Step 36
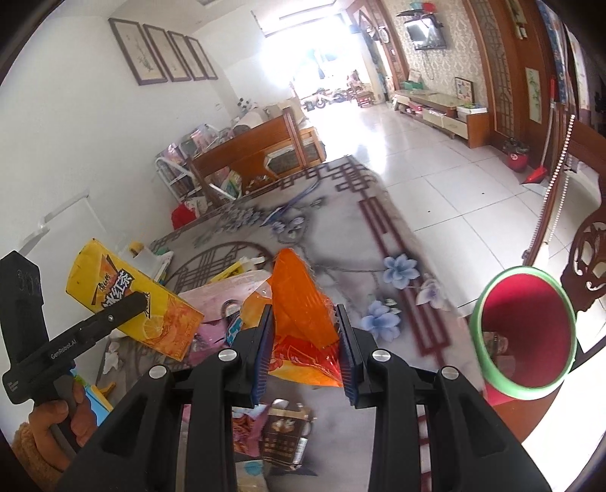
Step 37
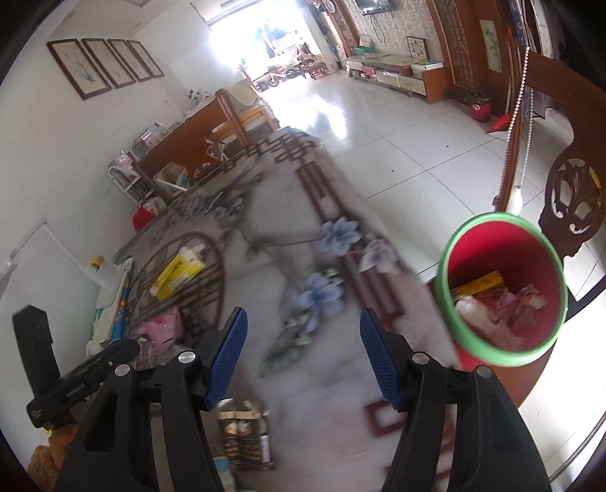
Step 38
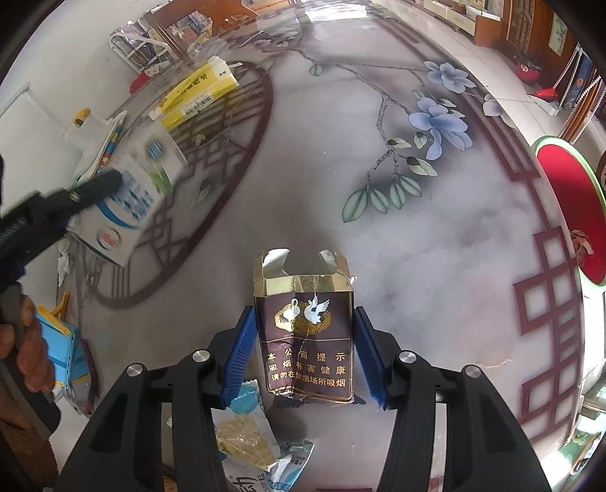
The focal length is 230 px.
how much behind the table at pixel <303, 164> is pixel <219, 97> 0.07 metres
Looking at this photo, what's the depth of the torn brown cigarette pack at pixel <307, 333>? 0.11 metres
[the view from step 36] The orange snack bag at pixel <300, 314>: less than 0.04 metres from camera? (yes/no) no
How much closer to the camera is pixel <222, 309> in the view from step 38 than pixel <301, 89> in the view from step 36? 4.01 metres
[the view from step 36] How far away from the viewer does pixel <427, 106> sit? 2.21 metres
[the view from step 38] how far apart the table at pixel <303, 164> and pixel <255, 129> 0.07 metres
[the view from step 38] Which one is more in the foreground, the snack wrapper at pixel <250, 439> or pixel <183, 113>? the snack wrapper at pixel <250, 439>
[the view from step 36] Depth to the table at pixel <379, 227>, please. 0.42 metres
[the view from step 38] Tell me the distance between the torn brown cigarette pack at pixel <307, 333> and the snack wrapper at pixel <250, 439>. 0.09 metres
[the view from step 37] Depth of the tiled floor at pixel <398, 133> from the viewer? 1.63 metres
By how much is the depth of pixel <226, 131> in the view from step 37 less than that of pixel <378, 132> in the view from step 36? 0.98 metres
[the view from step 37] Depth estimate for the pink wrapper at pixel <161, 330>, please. 0.27 metres
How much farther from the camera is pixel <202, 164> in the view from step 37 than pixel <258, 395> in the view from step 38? 0.57 metres
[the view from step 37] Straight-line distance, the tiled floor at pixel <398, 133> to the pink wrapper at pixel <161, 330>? 2.02 metres
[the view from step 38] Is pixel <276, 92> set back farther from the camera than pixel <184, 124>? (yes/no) no
